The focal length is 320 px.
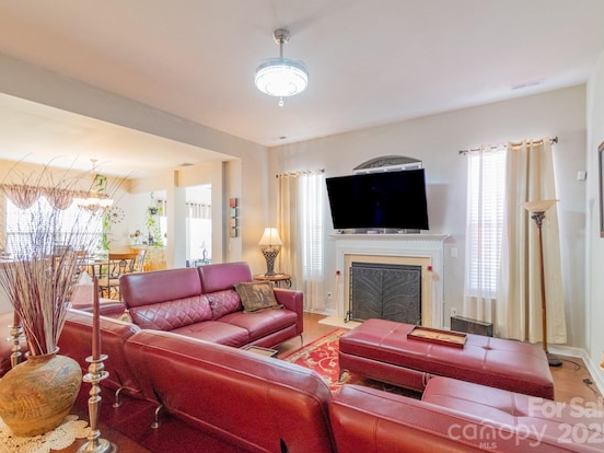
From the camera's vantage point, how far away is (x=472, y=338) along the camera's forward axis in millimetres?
2624

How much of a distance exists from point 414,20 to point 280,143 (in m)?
3.43

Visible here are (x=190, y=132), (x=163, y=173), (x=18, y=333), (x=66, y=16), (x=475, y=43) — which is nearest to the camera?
(x=18, y=333)

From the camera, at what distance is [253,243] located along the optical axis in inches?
211

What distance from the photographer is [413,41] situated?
257 centimetres

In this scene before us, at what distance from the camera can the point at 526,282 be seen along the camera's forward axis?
3574 mm

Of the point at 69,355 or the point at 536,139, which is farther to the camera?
the point at 536,139

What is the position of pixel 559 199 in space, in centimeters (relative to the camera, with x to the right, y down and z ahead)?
(272, -28, 347)

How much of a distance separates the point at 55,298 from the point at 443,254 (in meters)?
4.08

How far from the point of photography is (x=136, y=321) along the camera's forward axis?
2704 millimetres

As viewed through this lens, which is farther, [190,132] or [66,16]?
[190,132]

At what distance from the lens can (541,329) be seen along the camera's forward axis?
3.50 metres

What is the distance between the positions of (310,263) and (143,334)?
13.5 ft

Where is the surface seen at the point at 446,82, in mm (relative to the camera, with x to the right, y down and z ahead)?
(1477, -1473, 3311)

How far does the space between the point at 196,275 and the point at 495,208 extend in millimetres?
3531

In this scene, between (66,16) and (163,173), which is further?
(163,173)

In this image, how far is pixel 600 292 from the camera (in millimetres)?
2831

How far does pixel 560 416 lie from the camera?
61.7 inches

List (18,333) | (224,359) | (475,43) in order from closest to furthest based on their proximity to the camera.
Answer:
(224,359)
(18,333)
(475,43)

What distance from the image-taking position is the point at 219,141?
475cm

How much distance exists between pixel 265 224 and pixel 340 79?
3.04 m

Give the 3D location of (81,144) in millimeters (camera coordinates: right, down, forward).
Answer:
(-3060, -1128, 4283)

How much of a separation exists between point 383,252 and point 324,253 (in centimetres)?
101
